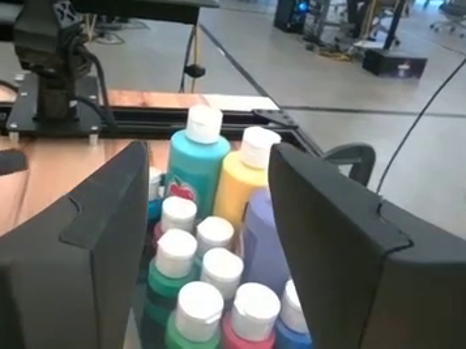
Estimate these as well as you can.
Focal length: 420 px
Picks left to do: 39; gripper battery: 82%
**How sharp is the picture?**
The picture is somewhat soft, without much fine detail.

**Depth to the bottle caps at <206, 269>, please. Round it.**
28 cm.

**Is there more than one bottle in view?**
Yes, there are several.

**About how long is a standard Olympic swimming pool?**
An Olympic swimming pool is 50 metres long.

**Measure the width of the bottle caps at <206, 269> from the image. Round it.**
3 cm.

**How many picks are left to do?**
There are 39 picks left to do.

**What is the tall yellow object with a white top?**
It is a plastic bottle with a white cap.

